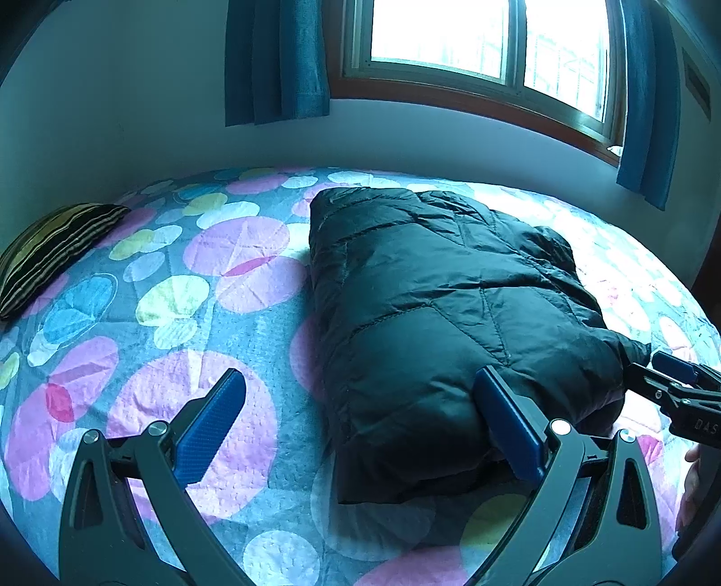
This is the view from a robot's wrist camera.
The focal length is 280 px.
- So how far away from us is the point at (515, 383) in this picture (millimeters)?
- 117 millimeters.
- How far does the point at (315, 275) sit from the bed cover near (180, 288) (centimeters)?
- 19.0 centimeters.
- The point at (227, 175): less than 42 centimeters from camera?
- No.
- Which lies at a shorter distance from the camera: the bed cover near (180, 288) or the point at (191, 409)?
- The point at (191, 409).
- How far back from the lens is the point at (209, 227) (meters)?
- 0.413 meters.
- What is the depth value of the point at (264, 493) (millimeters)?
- 141 millimeters.
